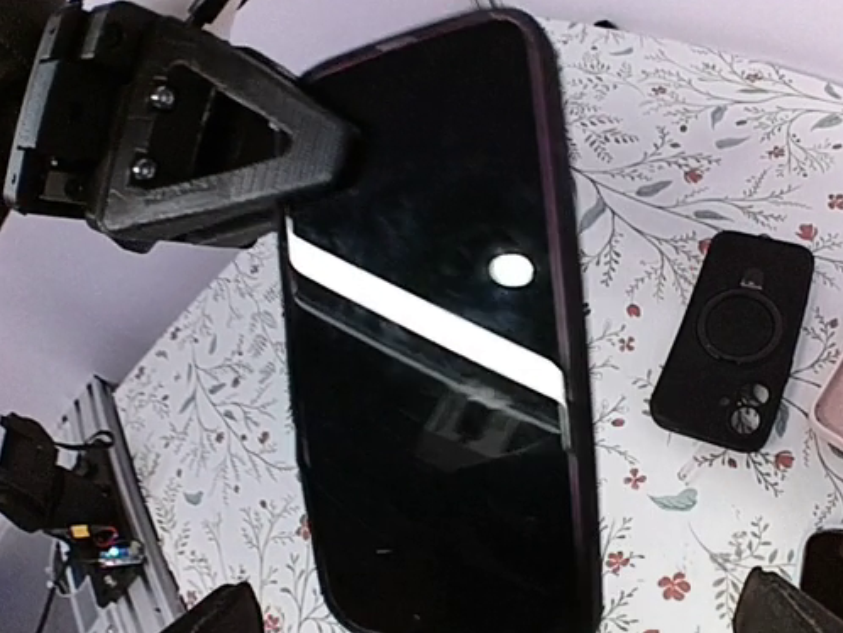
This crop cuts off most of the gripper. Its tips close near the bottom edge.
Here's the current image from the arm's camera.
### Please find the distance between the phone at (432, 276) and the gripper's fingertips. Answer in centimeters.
I'd put it at 7 centimeters.

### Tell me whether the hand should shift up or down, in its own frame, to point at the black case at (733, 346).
It's down.

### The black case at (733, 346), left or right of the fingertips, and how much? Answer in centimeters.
Close to 15 centimeters right.

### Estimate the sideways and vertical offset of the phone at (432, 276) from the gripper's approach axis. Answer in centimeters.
You'd move 1 centimeter left and 5 centimeters up.

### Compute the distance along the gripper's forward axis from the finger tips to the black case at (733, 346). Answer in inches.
About 9 inches.

